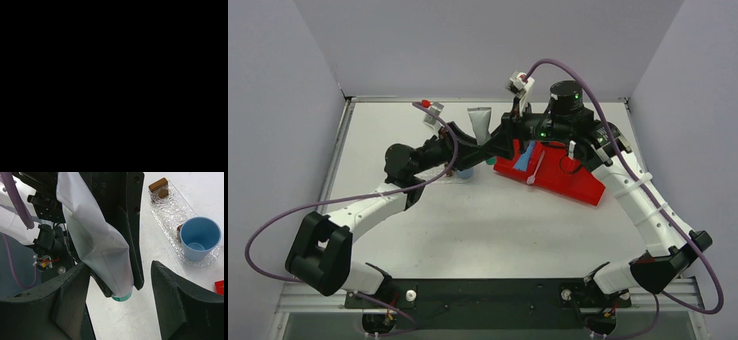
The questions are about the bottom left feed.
How far into the scene is the blue cup at 200,239, counting from the camera? Measure in centimeters. Digits only. -> 48.0
How far should you strafe to line up with the blue cup at 200,239? Measure in centimeters. Digits only. Positive means left. -> -22.1
